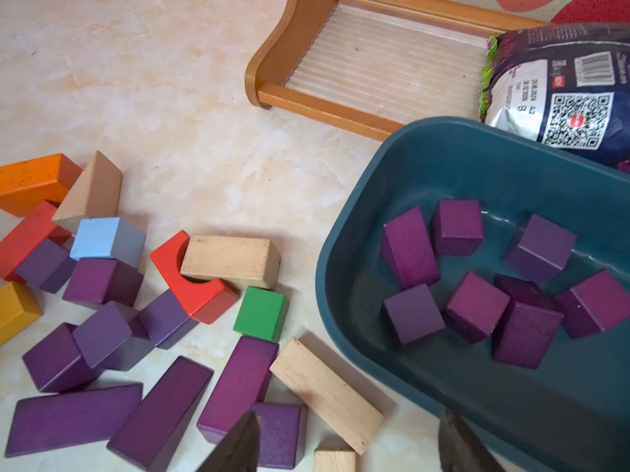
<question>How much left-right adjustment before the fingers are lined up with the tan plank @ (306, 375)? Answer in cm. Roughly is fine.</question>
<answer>3 centimeters left</answer>
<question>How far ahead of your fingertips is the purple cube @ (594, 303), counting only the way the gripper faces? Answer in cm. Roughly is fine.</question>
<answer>9 centimeters</answer>
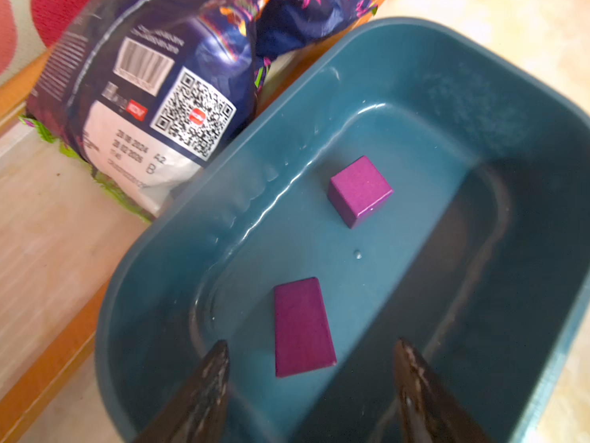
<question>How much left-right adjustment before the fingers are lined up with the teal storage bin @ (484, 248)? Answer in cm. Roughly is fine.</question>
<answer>12 centimeters right</answer>
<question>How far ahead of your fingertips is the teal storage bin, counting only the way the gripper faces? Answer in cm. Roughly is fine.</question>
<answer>8 centimeters</answer>
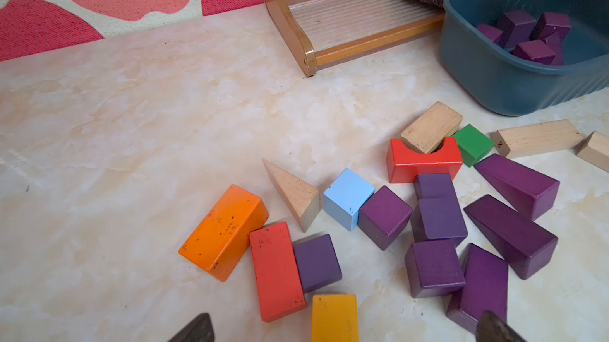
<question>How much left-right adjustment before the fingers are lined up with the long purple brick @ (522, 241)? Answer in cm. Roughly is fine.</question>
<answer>13 centimeters right</answer>
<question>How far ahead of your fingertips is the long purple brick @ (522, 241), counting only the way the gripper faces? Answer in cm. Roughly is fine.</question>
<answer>9 centimeters</answer>
